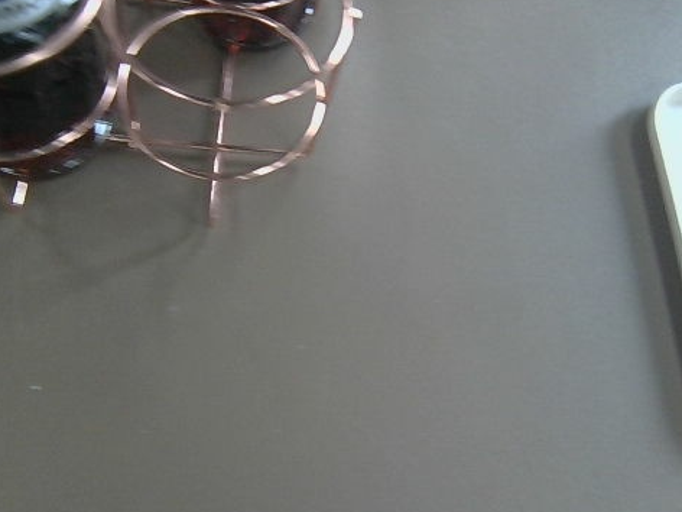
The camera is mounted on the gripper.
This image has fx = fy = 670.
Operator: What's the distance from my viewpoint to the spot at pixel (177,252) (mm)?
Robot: ~333 mm.
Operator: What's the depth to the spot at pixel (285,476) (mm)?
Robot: ~311 mm.
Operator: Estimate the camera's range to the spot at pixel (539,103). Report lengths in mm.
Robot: ~400 mm.
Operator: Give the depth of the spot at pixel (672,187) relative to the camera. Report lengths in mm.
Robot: ~391 mm.
